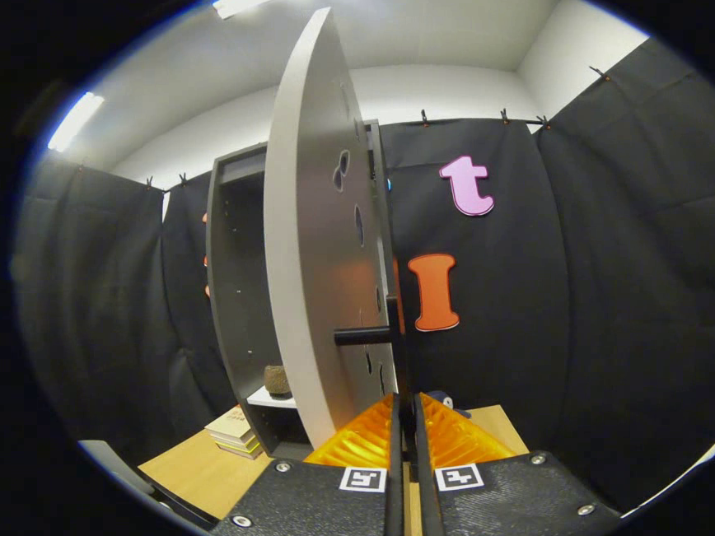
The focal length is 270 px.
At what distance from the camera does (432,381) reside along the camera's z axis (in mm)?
910

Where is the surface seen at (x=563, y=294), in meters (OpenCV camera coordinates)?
(0.731, 0.099, 0.760)

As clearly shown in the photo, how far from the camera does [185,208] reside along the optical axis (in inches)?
46.41

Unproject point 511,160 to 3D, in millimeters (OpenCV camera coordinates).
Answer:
(589, -513, 871)

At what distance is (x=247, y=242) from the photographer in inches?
25.64

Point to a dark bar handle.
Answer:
(362, 335)

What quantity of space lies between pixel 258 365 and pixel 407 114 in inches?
51.35

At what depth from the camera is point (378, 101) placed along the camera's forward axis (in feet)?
3.789

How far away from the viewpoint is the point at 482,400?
830 mm

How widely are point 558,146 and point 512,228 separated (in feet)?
1.636

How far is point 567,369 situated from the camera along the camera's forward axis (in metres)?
0.729

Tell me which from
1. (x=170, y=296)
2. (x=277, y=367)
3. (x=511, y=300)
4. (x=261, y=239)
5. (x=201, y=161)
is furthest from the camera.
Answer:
(x=201, y=161)

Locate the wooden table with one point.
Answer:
(194,475)

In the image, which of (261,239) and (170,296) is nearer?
(261,239)

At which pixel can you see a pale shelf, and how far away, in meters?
(268,400), 0.475 meters

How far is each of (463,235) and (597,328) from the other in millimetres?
639

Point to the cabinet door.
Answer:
(311, 248)

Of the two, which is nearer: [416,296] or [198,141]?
[416,296]

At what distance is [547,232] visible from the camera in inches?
31.51

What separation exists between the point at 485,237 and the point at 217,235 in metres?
0.838

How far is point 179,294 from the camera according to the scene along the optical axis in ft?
3.574
